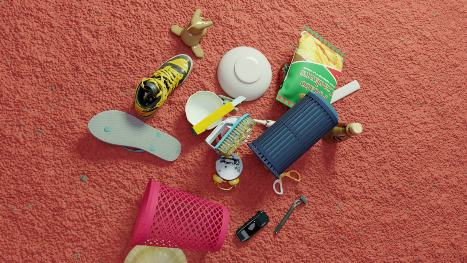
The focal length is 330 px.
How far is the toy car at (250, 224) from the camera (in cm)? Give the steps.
Opposite edges: (238, 238), (266, 214)
Real size across the line of sight ≈ 11.2 cm
Size in the image = √((266 − 238)² + (238 − 214)²) = 37 px
Distance from the camera = focal length × real size ÷ size in the image = 330 × 11.2 ÷ 37 = 99.9 cm
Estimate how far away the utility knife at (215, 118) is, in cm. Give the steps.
Opposite edges: (192, 133), (244, 96)
Real size across the line of sight ≈ 18.4 cm
Size in the image = √((244 − 192)² + (133 − 96)²) = 64 px
Distance from the camera = focal length × real size ÷ size in the image = 330 × 18.4 ÷ 64 = 94.9 cm
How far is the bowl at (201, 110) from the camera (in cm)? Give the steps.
Opposite edges: (206, 90), (206, 129)
Real size across the line of sight ≈ 11.6 cm
Size in the image = 129 − 90 = 39 px
Distance from the camera = focal length × real size ÷ size in the image = 330 × 11.6 ÷ 39 = 98.2 cm
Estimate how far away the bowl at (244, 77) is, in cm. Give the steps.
Opposite edges: (217, 73), (271, 73)
Real size across the line of sight ≈ 17.1 cm
Size in the image = 271 − 217 = 54 px
Distance from the camera = focal length × real size ÷ size in the image = 330 × 17.1 ÷ 54 = 104.5 cm
